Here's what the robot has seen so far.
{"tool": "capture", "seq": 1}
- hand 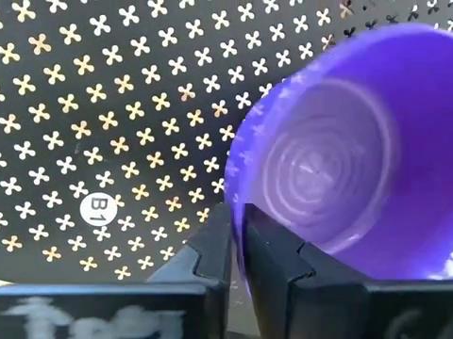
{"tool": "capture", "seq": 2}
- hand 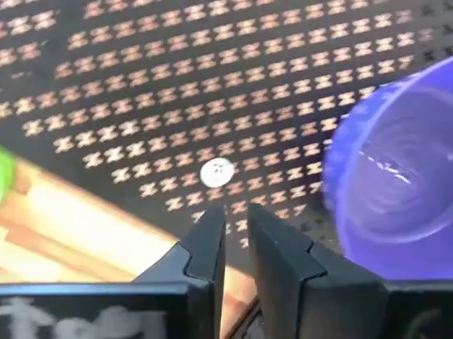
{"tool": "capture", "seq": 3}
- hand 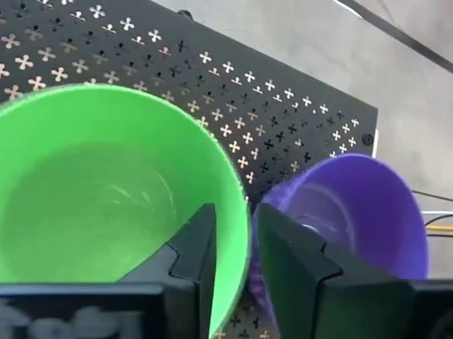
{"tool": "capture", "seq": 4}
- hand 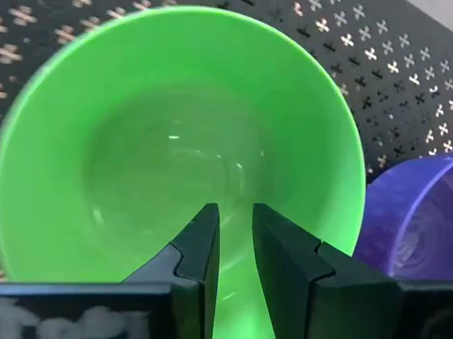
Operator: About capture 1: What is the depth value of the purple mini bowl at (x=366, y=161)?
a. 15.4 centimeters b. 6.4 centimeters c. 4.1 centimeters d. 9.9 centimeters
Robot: a
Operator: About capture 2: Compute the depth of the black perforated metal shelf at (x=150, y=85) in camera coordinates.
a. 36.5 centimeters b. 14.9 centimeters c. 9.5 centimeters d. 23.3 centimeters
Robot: b
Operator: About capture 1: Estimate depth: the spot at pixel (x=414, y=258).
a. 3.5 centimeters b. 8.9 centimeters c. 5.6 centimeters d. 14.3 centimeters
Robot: d
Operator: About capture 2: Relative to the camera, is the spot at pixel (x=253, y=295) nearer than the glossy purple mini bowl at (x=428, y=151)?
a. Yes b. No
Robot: b
